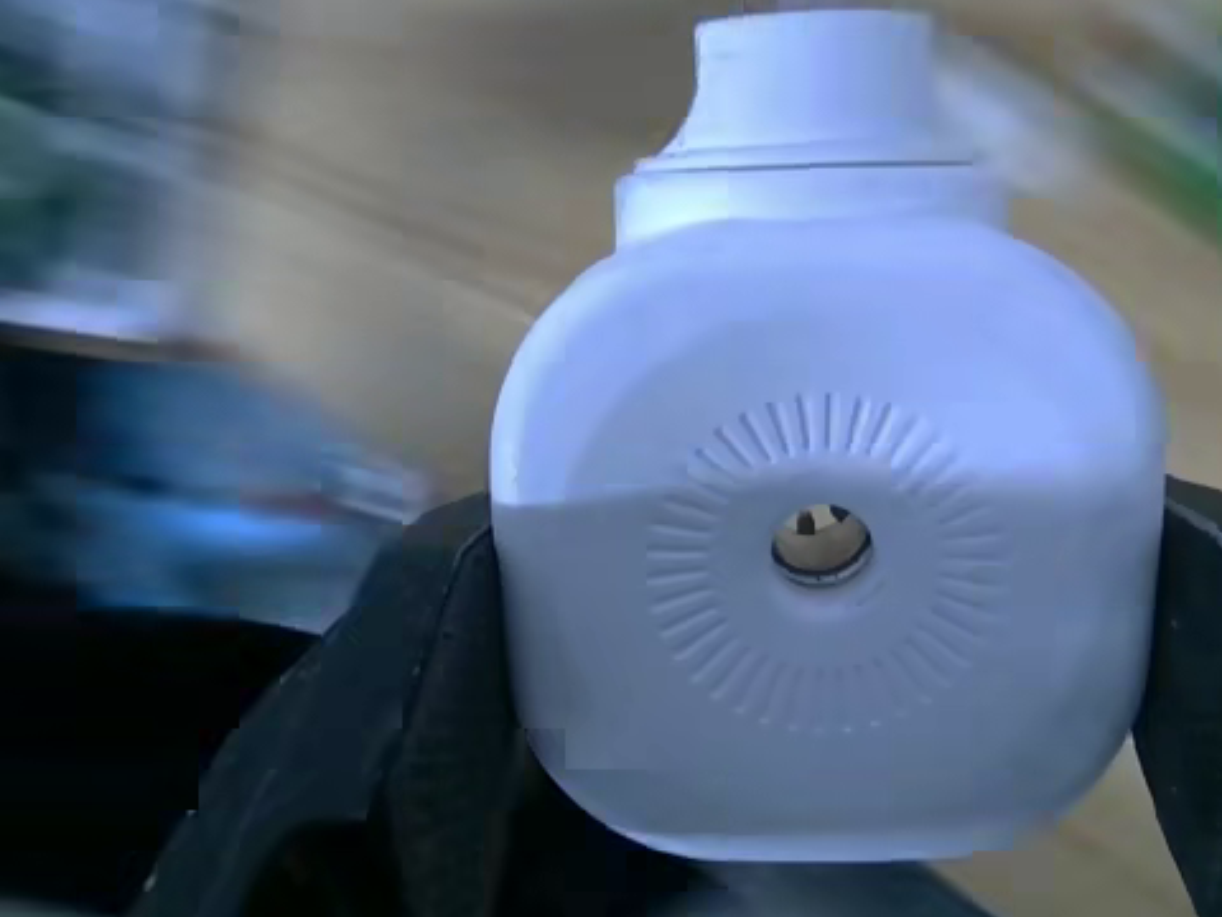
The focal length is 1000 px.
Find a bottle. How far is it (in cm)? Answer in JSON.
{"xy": [826, 447], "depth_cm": 8.0}
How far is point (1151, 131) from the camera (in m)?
0.25
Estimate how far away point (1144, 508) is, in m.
0.08
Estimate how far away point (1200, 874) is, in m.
0.07
